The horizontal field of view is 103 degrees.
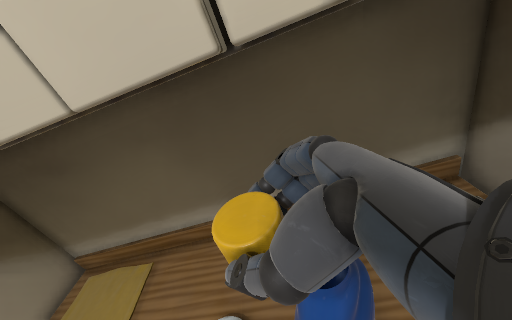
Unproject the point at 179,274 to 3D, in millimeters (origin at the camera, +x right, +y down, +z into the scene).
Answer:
(-187, 279, 501)

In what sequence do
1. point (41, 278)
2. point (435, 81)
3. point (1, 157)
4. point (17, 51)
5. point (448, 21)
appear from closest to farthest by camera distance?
point (17, 51) < point (448, 21) < point (435, 81) < point (1, 157) < point (41, 278)

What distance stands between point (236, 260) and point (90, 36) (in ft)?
0.40

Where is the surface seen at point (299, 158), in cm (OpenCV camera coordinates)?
(2.6, -0.1, 12.4)

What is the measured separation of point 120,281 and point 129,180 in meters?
0.29

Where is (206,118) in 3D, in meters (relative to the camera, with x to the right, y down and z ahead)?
(-0.098, -0.082, 0.408)

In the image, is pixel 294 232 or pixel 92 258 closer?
pixel 294 232

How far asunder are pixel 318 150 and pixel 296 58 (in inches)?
12.03

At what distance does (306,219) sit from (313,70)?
353 millimetres

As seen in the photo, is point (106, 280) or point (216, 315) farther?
point (106, 280)

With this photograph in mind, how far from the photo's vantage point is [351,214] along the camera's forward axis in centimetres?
6.4

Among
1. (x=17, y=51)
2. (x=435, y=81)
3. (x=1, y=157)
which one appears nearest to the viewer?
(x=17, y=51)

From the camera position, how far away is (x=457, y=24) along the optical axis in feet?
1.08

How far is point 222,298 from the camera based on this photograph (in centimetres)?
41.5

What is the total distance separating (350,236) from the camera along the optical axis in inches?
2.58

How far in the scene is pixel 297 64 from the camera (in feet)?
1.18

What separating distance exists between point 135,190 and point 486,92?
29.05 inches

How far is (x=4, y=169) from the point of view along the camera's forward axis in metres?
0.47

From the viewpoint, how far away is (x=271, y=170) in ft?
0.50

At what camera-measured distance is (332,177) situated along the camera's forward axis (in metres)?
0.08

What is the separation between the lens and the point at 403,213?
0.05 m

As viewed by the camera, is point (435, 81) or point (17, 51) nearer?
point (17, 51)

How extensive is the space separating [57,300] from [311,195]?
0.83 metres
